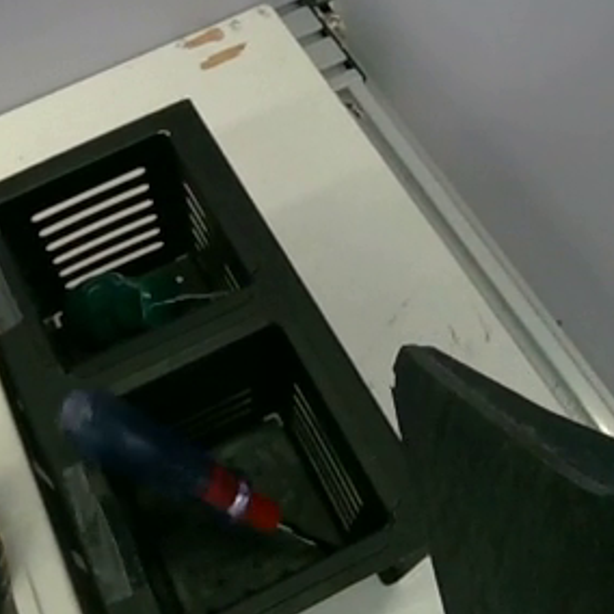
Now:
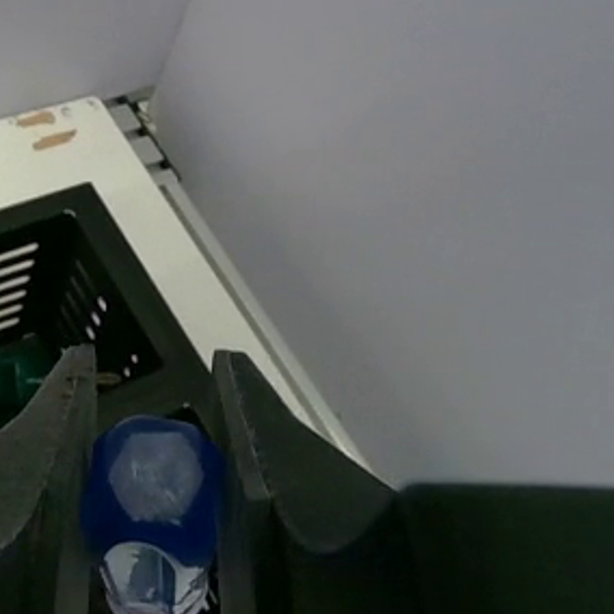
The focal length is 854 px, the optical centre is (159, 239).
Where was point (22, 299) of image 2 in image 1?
[156, 223]
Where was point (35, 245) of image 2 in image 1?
[142, 169]
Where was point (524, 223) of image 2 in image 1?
out of view
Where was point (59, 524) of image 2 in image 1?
on the gripper
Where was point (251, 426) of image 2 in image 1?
on the gripper
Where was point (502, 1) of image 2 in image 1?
out of view
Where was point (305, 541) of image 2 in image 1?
on the gripper
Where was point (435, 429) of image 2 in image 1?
out of view
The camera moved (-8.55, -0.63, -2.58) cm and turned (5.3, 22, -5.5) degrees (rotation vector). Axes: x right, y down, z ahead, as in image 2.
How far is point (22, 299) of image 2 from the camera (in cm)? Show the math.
In image 1: (156, 223)
Lens distortion: small
With the camera's turn undone = (156, 223) rotated by (-5.3, -22, 5.5) degrees = (-192, 288)
Shift in x = -192 - 22 = -214 px
Pixels from centre = -192 - 159 = -351 px
Depth = (focal length * move right - pixels from centre * move ahead) / shift = (854 * (-8.55) - (-351) * (-2.58)) / (-214) = (-7301.7 - 905.58) / (-214) = -8207.28 / (-214) = 38.4 cm
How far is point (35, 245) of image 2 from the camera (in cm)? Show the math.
In image 1: (142, 169)
Lens distortion: small
With the camera's turn undone = (142, 169) rotated by (-5.3, -22, 5.5) degrees = (-201, 228)
Shift in x = -201 - 35 = -236 px
Pixels from centre = -201 - 159 = -360 px
Depth = (focal length * move right - pixels from centre * move ahead) / shift = (854 * (-8.55) - (-360) * (-2.58)) / (-236) = (-7301.7 - 928.8) / (-236) = -8230.5 / (-236) = 34.9 cm
